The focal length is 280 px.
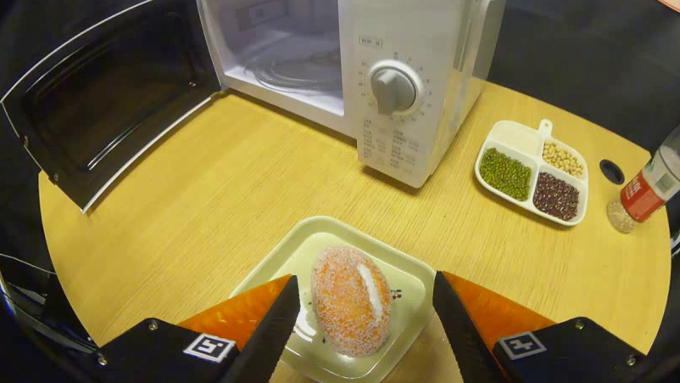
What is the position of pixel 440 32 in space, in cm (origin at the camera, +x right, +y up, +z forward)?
(6.0, 11.0, 13.0)

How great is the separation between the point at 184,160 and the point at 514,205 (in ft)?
1.400

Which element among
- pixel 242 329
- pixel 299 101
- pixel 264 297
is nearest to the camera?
pixel 242 329

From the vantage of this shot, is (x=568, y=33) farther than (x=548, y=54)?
No

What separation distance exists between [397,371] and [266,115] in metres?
0.394

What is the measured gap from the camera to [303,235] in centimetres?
25.8

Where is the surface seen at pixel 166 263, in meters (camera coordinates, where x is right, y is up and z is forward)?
(-0.191, -0.094, 0.243)

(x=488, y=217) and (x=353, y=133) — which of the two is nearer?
(x=488, y=217)

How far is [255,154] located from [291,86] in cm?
11.9

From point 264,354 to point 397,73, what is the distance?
20.4 cm

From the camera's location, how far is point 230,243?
0.257m

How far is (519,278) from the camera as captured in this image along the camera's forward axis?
204mm

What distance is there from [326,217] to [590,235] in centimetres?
30.7

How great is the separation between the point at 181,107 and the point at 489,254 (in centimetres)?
48.2

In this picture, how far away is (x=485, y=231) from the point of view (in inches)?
9.50

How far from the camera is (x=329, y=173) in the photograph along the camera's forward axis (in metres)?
0.304

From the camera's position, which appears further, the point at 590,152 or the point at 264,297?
the point at 590,152

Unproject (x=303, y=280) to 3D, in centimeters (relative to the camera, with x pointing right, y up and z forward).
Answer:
(-3.4, -9.2, 23.2)

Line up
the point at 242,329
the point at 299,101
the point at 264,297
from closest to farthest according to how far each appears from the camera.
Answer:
the point at 242,329 → the point at 264,297 → the point at 299,101

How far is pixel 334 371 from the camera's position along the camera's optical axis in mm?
175

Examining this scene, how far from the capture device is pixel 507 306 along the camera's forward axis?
3.81 inches

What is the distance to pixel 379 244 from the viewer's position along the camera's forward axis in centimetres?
23.1

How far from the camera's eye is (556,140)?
28.6 cm
